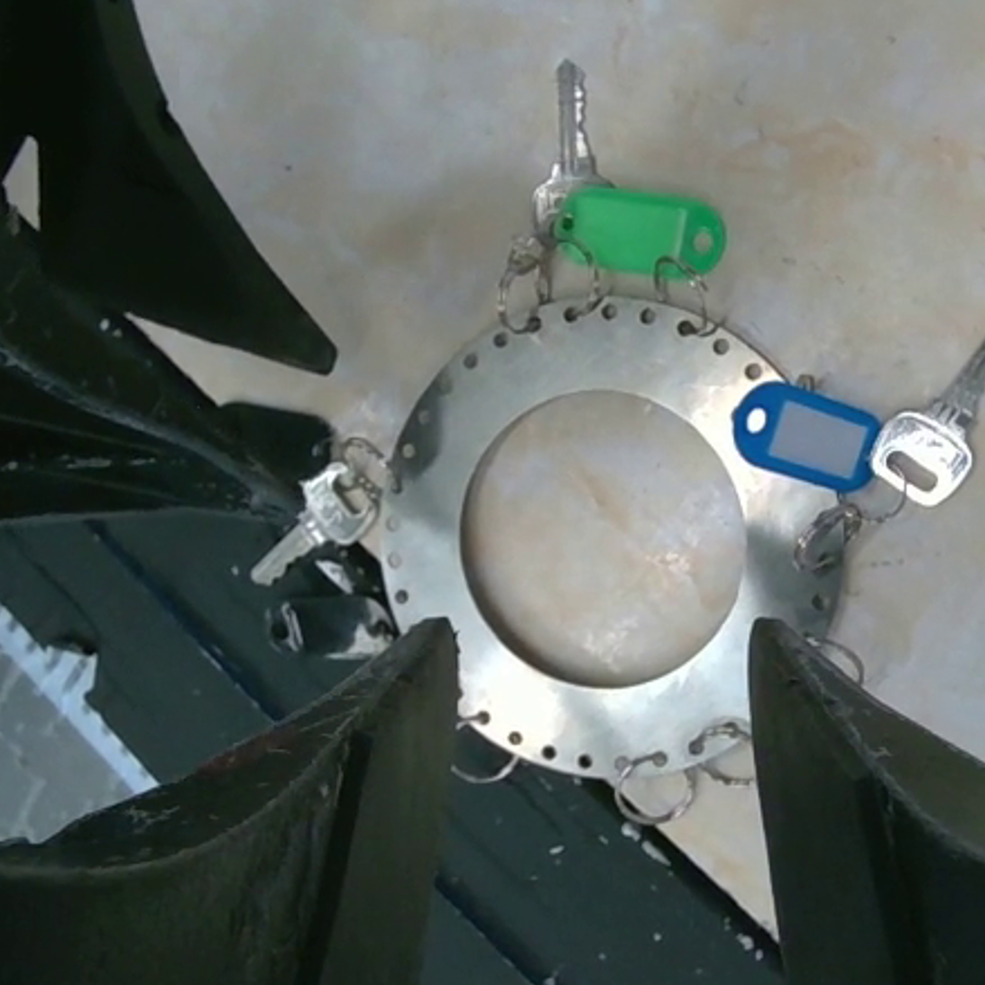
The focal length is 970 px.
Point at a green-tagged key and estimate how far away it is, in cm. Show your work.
Location: (638, 227)
Edge pixels: (557, 222), (726, 243)
Span in pixels = sqrt((726 - 557)^2 + (243 - 222)^2) = 170 px
Actual span: about 4.9 cm
Depth = focal length * actual span / span in pixels = 970 * 4.9 / 170 = 28.0 cm
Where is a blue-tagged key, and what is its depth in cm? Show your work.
Location: (804, 431)
Edge pixels: (734, 414), (870, 454)
Span in pixels = sqrt((870 - 734)^2 + (454 - 414)^2) = 142 px
Actual span: about 3.7 cm
Depth = focal length * actual span / span in pixels = 970 * 3.7 / 142 = 25.3 cm
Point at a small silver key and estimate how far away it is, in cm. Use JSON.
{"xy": [571, 173], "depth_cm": 27.8}
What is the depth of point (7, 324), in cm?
18.1
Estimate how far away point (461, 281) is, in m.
0.293
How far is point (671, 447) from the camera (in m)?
0.278
